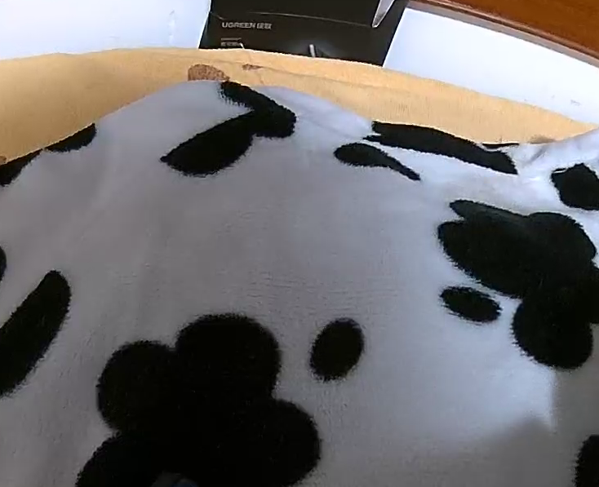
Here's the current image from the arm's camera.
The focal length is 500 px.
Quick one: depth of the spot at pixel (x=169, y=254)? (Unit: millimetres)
160 millimetres

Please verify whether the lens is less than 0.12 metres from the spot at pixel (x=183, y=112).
no

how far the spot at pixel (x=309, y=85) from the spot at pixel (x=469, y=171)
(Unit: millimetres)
111 millimetres

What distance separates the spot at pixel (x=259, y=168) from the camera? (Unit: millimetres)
195 millimetres

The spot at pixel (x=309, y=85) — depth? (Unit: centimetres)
28.1 centimetres

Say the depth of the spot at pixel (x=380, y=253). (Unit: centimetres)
17.0 centimetres

